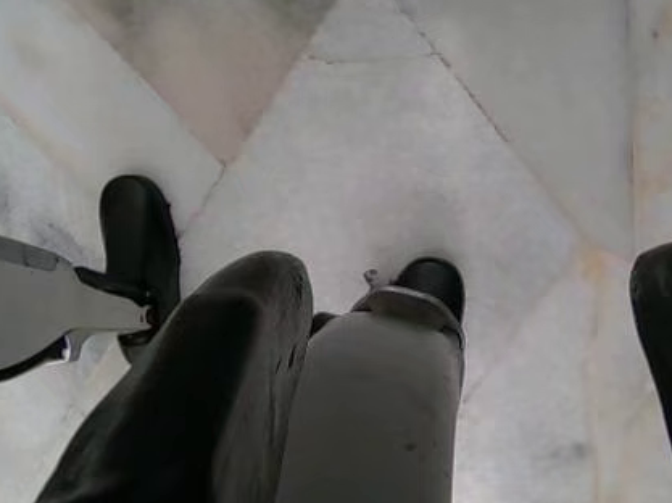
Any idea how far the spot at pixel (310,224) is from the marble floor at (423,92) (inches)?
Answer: 6.6 inches
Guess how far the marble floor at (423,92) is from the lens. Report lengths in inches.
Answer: 24.3 inches
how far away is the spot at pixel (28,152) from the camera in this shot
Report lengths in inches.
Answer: 27.3 inches
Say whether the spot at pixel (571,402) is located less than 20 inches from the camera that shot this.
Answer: no
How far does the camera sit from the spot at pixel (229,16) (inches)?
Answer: 25.2 inches
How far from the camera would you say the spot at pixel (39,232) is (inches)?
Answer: 27.6 inches
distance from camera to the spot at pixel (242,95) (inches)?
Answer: 25.5 inches
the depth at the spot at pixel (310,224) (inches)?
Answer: 25.6 inches
